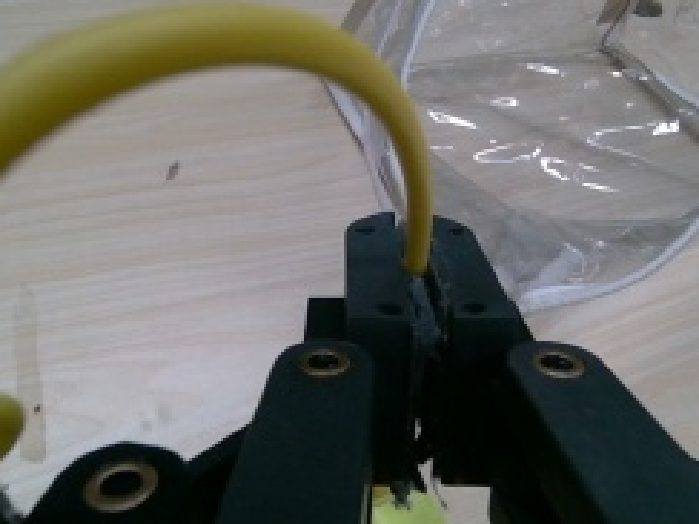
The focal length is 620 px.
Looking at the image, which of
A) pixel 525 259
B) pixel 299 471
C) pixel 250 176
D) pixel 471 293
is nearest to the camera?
pixel 299 471

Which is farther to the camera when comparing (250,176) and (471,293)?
(250,176)

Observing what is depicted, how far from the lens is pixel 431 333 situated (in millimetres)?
90

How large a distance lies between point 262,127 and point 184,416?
0.198 meters

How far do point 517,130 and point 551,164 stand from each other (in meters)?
0.037

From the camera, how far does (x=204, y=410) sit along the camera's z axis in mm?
274

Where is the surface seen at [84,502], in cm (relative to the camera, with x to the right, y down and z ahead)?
(-2.4, 2.2, 5.7)

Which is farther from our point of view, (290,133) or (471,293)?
(290,133)

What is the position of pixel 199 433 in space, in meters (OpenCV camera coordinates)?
(-0.064, 0.073, 0.267)

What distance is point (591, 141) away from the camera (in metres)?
0.424

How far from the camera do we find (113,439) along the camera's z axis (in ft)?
0.858

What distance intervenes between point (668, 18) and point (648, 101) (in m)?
0.071

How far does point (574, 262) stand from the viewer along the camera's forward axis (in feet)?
1.103

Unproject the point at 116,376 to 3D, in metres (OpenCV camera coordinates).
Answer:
(-0.104, 0.051, 0.280)

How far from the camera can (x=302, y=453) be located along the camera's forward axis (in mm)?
60

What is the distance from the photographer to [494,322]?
83 millimetres

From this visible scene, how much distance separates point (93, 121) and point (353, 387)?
36.4 cm

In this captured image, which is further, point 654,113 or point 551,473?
point 654,113

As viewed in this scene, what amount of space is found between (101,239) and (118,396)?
0.093 m

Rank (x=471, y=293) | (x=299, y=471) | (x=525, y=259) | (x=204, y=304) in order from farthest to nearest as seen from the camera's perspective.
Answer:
(x=525, y=259), (x=204, y=304), (x=471, y=293), (x=299, y=471)

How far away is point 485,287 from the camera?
0.298 ft

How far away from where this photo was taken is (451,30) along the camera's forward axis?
480 millimetres

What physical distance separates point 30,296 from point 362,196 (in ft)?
0.603
